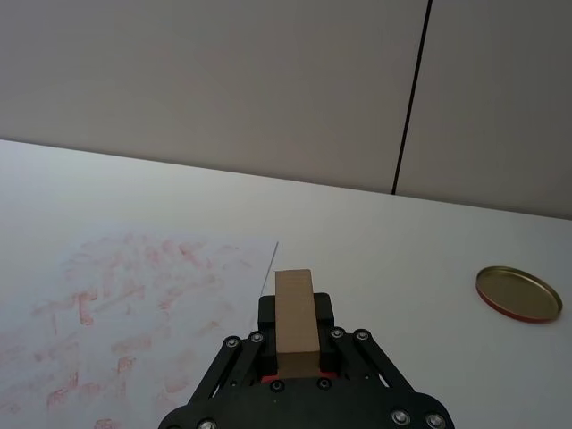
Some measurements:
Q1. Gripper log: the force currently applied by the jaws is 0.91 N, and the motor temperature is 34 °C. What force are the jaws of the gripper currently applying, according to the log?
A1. According to the log, the jaws are applying a force of 0.91 N.

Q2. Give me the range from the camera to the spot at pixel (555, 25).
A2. It's roughly 34.4 centimetres from the lens.

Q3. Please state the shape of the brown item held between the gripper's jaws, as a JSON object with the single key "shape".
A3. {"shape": "rectangular block"}

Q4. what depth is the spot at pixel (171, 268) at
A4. I'd estimate 34.3 centimetres.

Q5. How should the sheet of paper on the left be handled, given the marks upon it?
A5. Lift by clean edges; avoid smearing.

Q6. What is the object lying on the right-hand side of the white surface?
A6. It is a round, gold-coloured lid with a reddish rim.

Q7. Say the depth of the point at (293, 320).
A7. Approximately 15.0 centimetres.

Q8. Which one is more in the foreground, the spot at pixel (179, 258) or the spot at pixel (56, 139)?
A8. It's the spot at pixel (179, 258).

